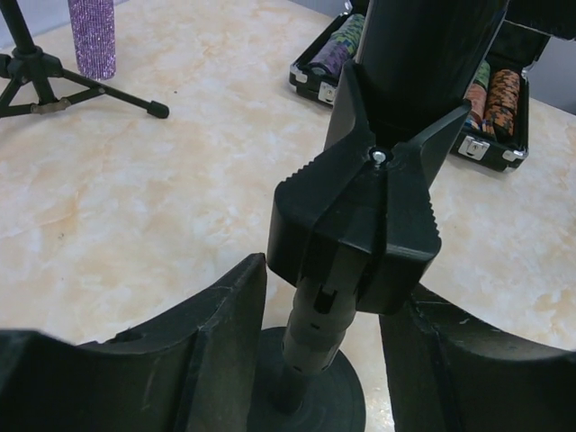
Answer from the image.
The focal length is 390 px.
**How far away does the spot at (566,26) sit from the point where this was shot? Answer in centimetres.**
~16.1 cm

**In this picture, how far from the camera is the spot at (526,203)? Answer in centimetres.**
~42.5 cm

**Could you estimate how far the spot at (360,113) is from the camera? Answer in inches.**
~4.2 in

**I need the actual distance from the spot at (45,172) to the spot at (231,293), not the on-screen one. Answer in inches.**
~13.7 in

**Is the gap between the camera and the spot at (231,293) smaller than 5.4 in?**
yes

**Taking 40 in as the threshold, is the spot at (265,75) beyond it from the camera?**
no

